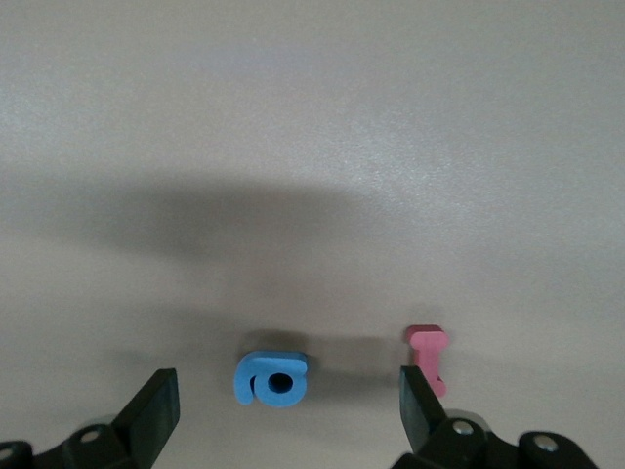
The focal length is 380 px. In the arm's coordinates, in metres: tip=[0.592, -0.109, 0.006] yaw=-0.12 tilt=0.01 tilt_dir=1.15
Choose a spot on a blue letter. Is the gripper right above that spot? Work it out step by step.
Blue letter: at (274, 377)
Going straight down, the gripper lands at: (290, 370)
Gap right in the image ≈ -0.007 m
Gap up in the image ≈ -0.006 m
Image right, in the arm's axes = (cos(yaw), sin(yaw)) = (cos(-0.12), sin(-0.12)) = (0.993, -0.120)
Image up, in the arm's axes = (-sin(yaw), cos(yaw)) = (0.120, 0.993)
Move = gap right × image right + gap up × image up = -0.007 × (0.993, -0.120) + (-0.006) × (0.120, 0.993) = (-0.008, -0.005) m
Goal = tip + move = (0.592, -0.109) + (-0.008, -0.005) = (0.584, -0.114) m
Length of the move = √((-0.008)² + (-0.005)²) = 0.009 m
Lined up (within 0.02 m)? 0.009 < 0.02, so yes
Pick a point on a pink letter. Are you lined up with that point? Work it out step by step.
Pink letter: at (429, 359)
Going straight down, the gripper lands at: (290, 370)
Gap right in the image ≈ 0.061 m
Gap up in the image ≈ 0.004 m
Image right, in the arm's axes = (cos(yaw), sin(yaw)) = (cos(-0.12), sin(-0.12)) = (0.993, -0.120)
Image up, in the arm's axes = (-sin(yaw), cos(yaw)) = (0.120, 0.993)
Move = gap right × image right + gap up × image up = 0.061 × (0.993, -0.120) + 0.004 × (0.120, 0.993) = (0.061, -0.003) m
Goal = tip + move = (0.592, -0.109) + (0.061, -0.003) = (0.653, -0.112) m
Length of the move = √(0.061² + (-0.003)²) = 0.061 m
Lined up (within 0.02 m)? 0.061 ≥ 0.02, so no
